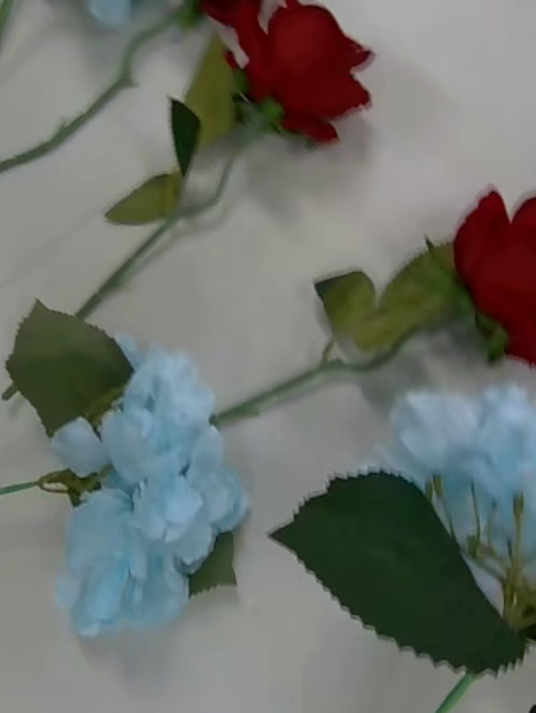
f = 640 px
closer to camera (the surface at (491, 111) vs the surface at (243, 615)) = the surface at (243, 615)
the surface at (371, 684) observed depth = 32 centimeters
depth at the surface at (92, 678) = 35 centimeters
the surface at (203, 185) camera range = 43 centimeters
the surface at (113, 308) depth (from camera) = 42 centimeters
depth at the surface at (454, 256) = 35 centimeters
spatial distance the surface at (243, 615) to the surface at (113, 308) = 21 centimeters
